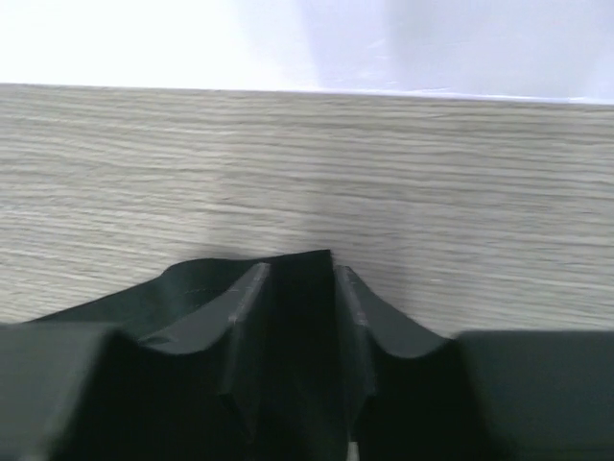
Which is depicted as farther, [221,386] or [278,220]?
[278,220]

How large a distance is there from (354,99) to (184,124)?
3.27 inches

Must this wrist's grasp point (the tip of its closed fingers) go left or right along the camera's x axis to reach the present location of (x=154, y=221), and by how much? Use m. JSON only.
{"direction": "left", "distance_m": 0.070}

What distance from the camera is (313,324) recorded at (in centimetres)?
15.2

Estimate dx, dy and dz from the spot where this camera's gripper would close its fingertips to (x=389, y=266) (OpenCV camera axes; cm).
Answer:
(3.5, -0.3, 0.1)

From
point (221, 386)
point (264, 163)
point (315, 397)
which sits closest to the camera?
point (221, 386)

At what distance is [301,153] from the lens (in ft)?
0.550

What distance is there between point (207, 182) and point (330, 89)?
0.070 meters

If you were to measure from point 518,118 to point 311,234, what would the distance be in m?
0.096

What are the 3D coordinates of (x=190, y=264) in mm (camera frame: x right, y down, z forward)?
(-53, 15, 168)

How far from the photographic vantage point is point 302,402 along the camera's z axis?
0.481 feet

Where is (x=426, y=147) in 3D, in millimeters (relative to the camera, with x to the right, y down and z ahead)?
(49, -34, 156)

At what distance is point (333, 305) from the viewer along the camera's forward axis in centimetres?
15.1

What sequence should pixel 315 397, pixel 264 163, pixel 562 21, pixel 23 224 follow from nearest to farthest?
pixel 562 21, pixel 315 397, pixel 264 163, pixel 23 224

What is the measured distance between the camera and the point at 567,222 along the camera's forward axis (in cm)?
13.9

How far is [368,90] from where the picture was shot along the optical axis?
164mm

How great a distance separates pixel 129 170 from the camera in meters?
0.186

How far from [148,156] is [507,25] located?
0.160 metres

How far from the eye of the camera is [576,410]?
1.20 inches

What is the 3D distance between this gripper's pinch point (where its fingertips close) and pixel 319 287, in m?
0.010

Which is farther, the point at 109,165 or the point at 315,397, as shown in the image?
the point at 109,165

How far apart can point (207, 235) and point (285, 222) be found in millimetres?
37

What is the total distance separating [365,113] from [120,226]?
0.127 meters

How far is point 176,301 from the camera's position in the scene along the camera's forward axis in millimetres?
166

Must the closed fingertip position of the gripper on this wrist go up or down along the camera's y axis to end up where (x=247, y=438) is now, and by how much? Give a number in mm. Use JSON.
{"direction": "down", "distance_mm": 43}

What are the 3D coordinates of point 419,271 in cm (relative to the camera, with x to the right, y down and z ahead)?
(4.4, 1.6, 14.8)

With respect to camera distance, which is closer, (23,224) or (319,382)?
(319,382)
